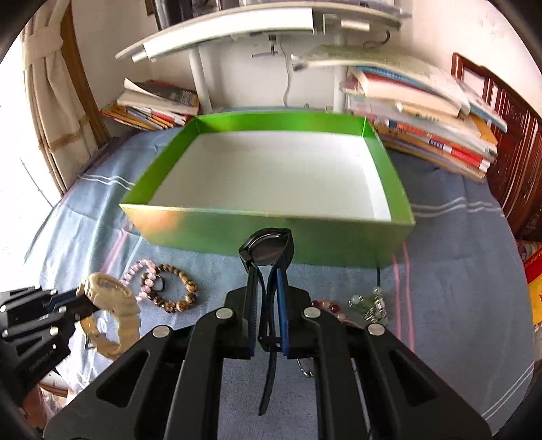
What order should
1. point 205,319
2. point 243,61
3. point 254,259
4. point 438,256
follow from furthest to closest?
point 243,61
point 438,256
point 254,259
point 205,319

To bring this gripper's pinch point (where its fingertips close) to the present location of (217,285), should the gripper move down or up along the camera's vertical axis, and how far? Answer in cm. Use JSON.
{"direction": "down", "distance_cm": 2.9}

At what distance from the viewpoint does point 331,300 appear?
0.578 ft

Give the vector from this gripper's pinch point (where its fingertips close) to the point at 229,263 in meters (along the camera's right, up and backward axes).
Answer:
(-0.041, -0.009, -0.082)

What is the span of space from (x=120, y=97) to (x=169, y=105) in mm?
138

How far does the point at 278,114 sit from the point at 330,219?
8.17 inches

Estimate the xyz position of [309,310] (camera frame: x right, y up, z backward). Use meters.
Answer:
(0.017, -0.037, -0.079)

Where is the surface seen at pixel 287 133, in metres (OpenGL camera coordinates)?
(0.030, 0.134, -0.303)

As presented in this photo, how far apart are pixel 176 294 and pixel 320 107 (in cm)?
54.8

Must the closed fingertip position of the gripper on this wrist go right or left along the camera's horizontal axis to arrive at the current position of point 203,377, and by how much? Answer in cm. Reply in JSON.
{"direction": "left", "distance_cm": 2.0}

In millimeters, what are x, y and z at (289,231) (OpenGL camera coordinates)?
(14, -8, -140)

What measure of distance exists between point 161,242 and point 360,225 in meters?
0.210

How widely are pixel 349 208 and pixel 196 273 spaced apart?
0.192m

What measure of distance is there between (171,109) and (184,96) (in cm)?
7.9

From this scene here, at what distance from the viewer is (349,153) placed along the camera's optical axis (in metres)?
0.306

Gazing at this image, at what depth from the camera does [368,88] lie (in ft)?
0.733

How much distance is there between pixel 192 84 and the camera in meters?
0.490

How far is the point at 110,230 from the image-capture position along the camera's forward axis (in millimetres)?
257

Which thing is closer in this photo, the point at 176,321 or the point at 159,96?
the point at 176,321

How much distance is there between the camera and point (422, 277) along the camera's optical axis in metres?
0.171

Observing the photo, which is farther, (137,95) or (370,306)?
(137,95)

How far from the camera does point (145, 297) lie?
7.13 inches

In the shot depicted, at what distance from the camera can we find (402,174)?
26.6 cm

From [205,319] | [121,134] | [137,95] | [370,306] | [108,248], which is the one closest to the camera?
[205,319]

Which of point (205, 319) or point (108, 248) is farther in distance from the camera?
point (108, 248)

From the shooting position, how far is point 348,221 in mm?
141

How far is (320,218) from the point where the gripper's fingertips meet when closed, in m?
0.054
